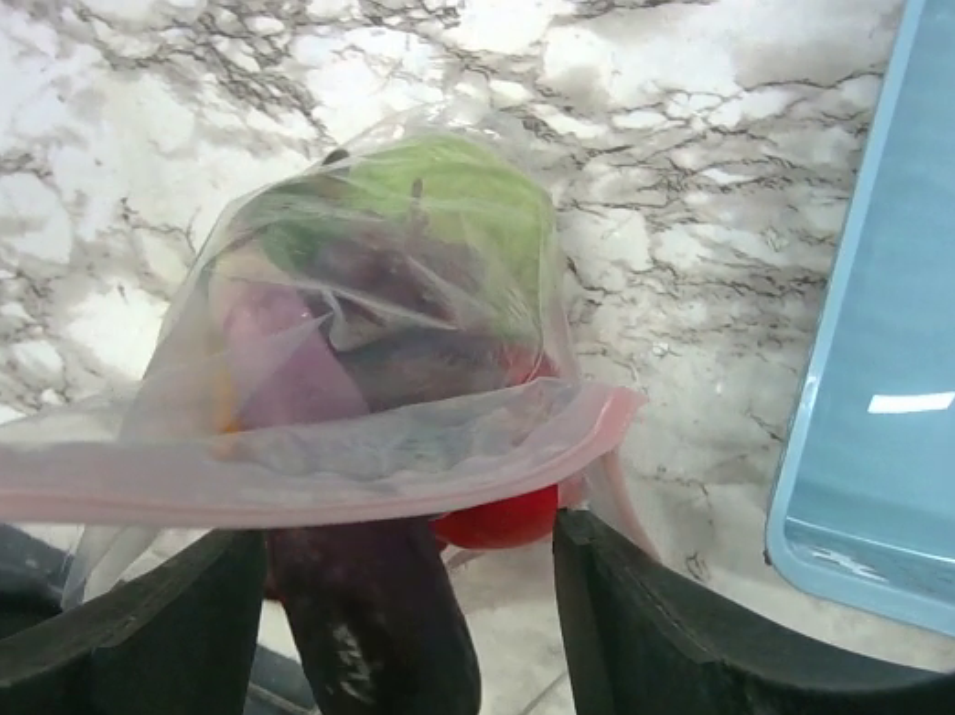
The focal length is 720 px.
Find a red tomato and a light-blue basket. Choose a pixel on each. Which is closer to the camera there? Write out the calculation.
Red tomato: at (474, 531), depth ≈ 26.7 cm
Light-blue basket: at (897, 494), depth ≈ 30.2 cm
Depths: 26.7 < 30.2
Closer: red tomato
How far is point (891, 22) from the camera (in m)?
0.307
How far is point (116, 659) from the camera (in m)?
0.081
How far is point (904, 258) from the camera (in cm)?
30.2
